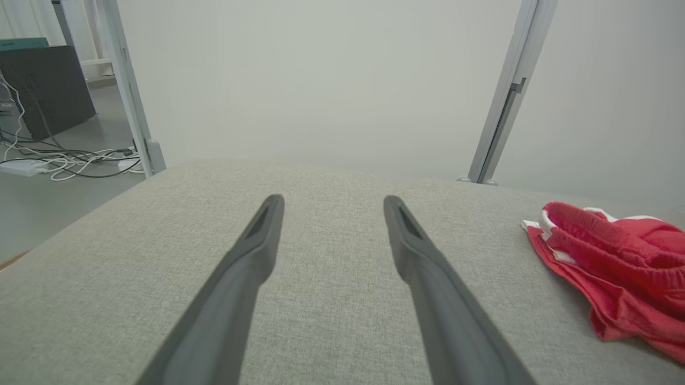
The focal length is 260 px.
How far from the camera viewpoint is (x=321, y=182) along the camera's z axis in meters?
0.391

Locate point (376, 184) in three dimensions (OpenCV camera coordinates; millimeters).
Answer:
(52, -3, 393)

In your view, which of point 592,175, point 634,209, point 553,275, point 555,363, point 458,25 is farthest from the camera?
point 592,175

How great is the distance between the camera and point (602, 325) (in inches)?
7.35

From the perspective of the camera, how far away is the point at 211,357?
5.3 cm

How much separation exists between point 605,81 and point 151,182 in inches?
35.98

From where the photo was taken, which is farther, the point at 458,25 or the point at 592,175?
the point at 592,175

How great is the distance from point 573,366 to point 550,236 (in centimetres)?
12.1

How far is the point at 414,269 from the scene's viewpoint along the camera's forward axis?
3.01 inches

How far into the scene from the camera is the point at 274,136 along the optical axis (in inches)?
29.54

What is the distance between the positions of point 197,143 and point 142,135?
276 millimetres

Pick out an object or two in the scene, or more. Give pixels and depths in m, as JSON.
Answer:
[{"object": "garment", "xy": [615, 261], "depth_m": 0.208}]

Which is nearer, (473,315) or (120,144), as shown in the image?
(473,315)

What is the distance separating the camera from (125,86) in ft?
2.565

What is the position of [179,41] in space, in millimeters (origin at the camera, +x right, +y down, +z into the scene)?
(-424, -378, 669)

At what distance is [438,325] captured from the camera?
0.200ft

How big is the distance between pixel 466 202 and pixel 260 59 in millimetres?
589

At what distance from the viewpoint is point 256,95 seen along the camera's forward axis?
2.307 ft
